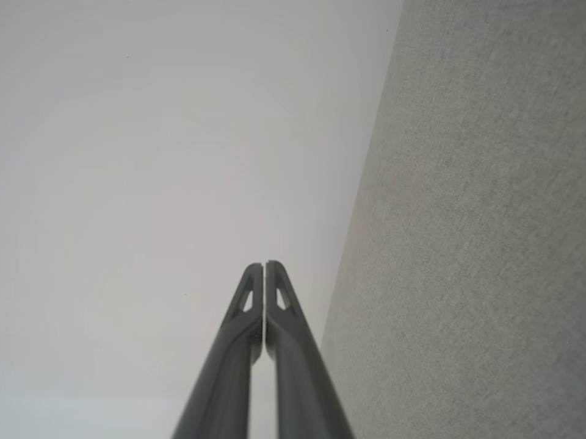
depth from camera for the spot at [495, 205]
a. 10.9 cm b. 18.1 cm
b.
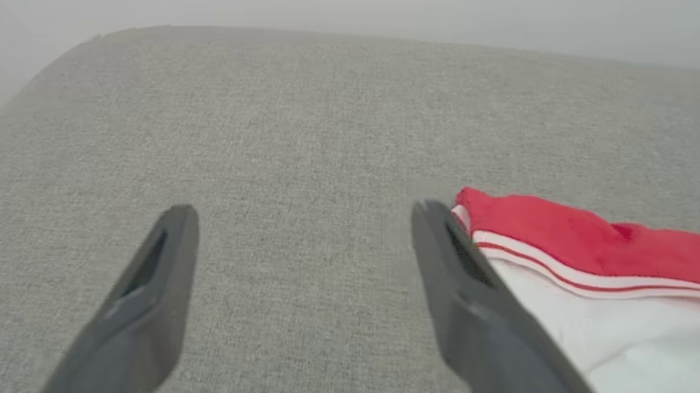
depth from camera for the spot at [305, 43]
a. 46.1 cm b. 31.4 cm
a.
